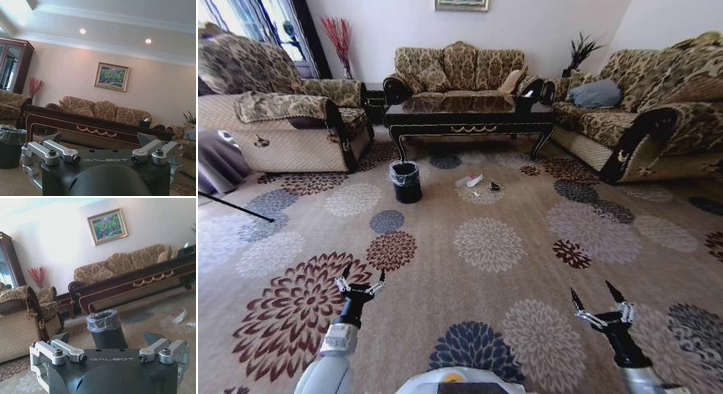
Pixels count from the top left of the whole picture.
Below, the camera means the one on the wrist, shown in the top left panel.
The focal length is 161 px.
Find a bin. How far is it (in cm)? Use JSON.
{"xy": [6, 144], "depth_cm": 114.8}
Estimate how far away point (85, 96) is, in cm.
403.1
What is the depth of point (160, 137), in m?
1.67
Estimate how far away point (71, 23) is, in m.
3.63
